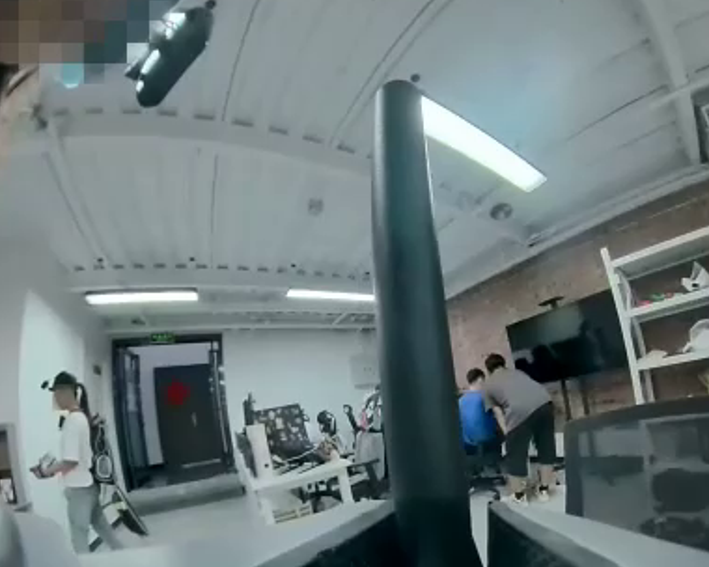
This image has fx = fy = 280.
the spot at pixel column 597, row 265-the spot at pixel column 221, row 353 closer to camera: spot at pixel column 597, row 265
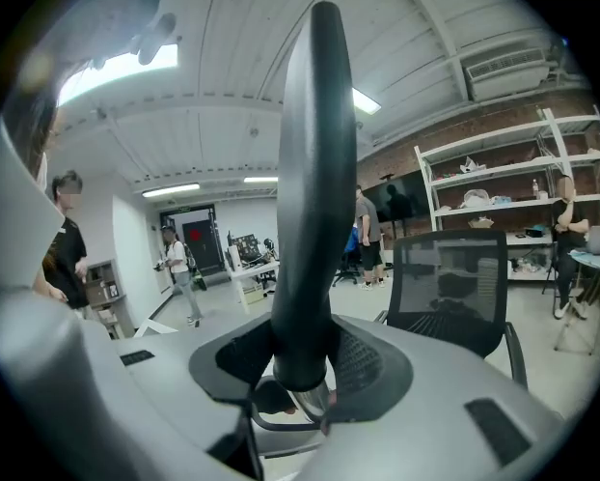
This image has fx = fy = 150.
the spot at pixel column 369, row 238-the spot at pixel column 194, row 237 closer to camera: spot at pixel column 369, row 238
